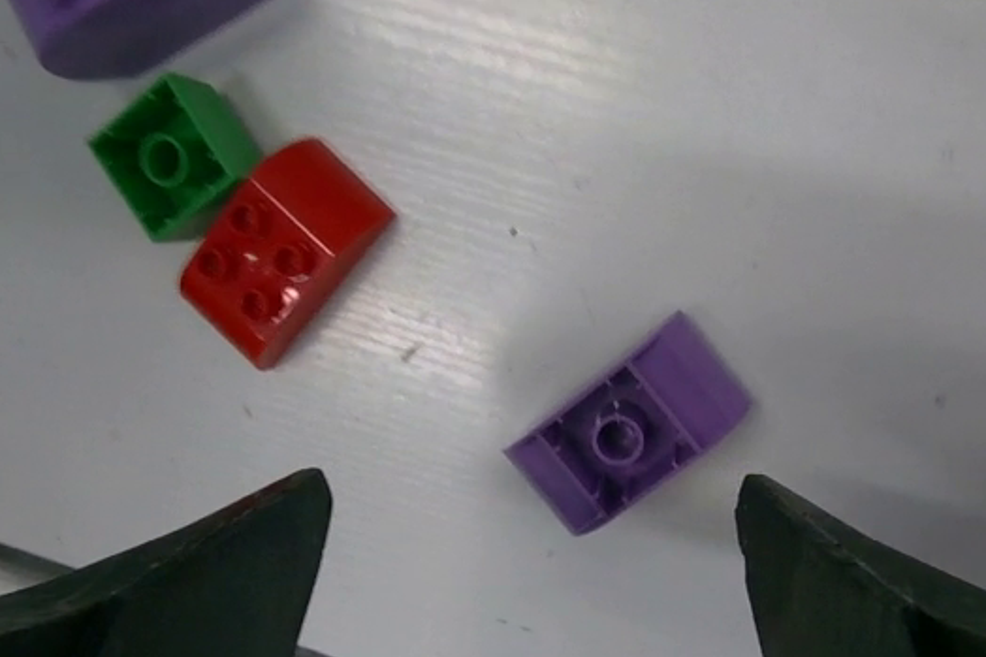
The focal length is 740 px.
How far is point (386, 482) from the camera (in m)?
0.23
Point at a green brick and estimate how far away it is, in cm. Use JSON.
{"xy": [175, 151], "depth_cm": 19.6}
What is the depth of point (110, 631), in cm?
8.0
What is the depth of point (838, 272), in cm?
19.2
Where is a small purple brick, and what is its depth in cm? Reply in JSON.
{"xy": [665, 405], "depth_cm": 19.3}
